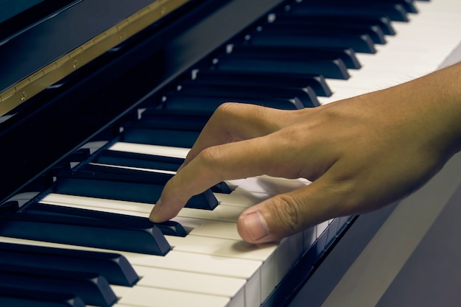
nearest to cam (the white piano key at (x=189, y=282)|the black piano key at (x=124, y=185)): The white piano key.
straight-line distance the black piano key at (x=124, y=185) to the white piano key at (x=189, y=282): 9.4 centimetres.
